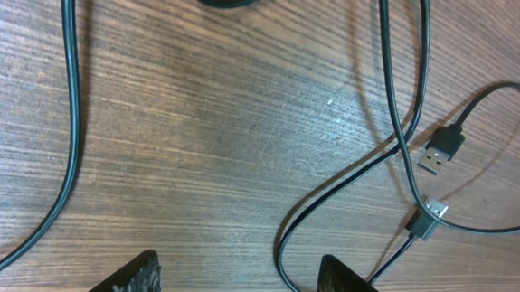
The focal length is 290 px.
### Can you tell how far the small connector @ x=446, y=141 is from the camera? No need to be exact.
About 7in from the camera.

